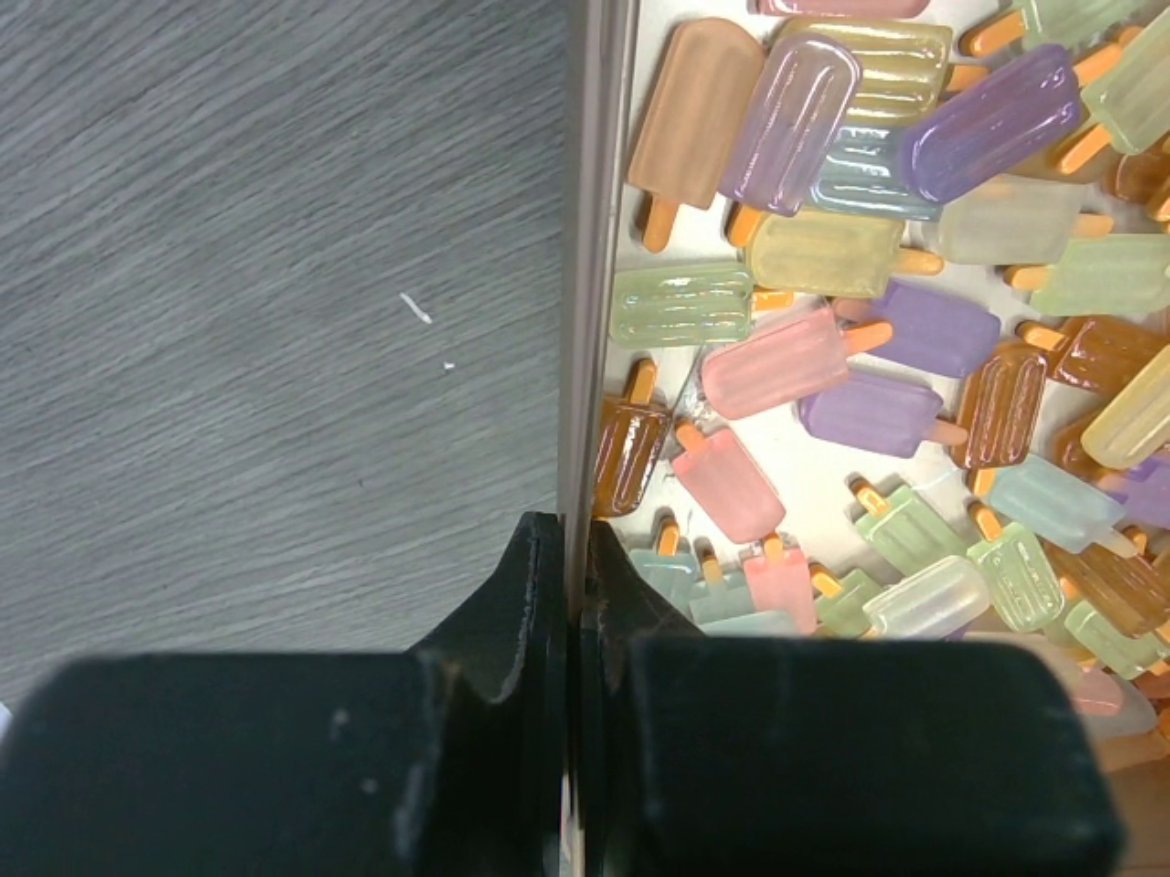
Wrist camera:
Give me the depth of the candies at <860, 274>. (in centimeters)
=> 15.2
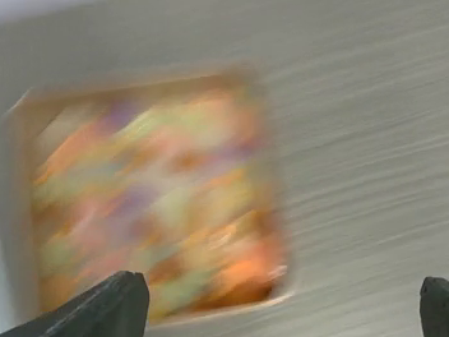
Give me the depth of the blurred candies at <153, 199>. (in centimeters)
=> 41.8
